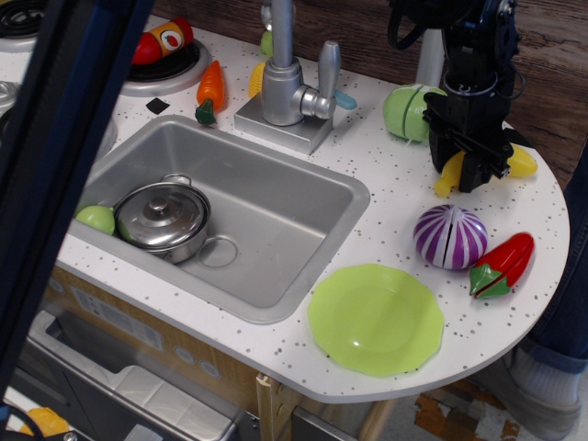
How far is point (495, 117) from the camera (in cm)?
46.5
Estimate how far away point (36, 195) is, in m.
0.160
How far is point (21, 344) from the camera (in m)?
0.184
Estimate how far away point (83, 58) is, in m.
0.150
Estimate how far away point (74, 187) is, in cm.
16.9
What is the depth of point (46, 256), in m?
0.174
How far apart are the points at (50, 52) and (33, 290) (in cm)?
7.4
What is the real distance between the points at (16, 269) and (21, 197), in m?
0.025
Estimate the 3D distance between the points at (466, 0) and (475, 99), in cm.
13.1
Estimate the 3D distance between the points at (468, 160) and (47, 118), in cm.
38.7
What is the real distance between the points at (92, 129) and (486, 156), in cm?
37.1
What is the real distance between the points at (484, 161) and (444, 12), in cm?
18.3
